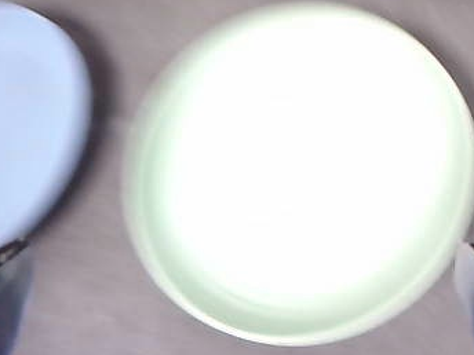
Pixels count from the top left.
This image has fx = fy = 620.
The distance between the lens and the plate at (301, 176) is 37.4 cm.
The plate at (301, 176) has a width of 20.8 cm.
